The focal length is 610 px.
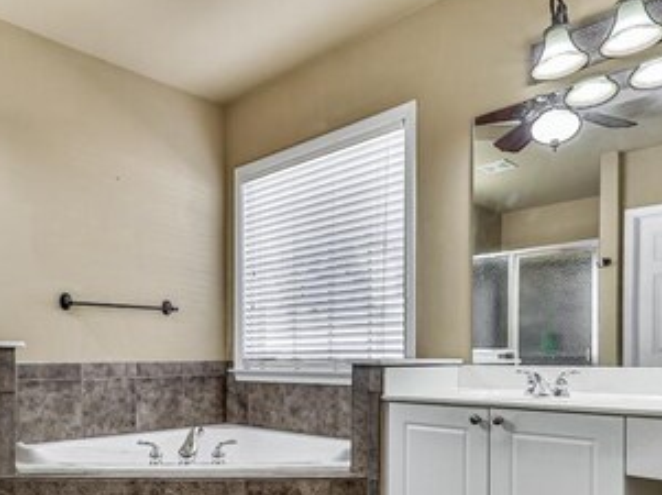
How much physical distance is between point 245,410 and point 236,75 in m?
1.91

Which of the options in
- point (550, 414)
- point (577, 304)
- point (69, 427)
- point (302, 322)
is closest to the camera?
point (550, 414)

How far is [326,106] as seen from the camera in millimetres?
3375

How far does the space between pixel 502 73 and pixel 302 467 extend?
1802 millimetres

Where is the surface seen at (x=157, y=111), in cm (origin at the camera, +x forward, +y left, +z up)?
(352, 101, 76)

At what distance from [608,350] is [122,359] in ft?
7.48

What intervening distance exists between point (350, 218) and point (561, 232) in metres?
1.07

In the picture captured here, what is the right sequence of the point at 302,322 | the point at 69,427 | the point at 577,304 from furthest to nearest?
the point at 302,322 → the point at 69,427 → the point at 577,304

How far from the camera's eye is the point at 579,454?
1831mm

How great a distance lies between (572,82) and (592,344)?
0.99 metres

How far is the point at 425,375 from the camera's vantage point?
2380 millimetres

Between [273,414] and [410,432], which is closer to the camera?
[410,432]

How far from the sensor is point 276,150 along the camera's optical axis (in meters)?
3.58

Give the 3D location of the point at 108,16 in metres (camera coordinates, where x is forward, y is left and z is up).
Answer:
(2.93, 1.06, 1.06)

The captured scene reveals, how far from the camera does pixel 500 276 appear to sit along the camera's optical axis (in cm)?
260

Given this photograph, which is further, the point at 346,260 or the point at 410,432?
the point at 346,260

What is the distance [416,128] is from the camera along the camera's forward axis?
2974 mm

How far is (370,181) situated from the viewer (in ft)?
10.3

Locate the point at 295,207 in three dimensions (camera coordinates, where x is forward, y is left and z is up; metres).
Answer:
(3.45, 0.22, 0.20)

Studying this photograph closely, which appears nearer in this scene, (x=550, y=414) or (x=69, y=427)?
(x=550, y=414)

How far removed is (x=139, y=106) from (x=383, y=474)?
2.40 metres

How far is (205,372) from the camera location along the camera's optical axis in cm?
347

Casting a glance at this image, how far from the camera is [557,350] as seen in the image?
94.1 inches
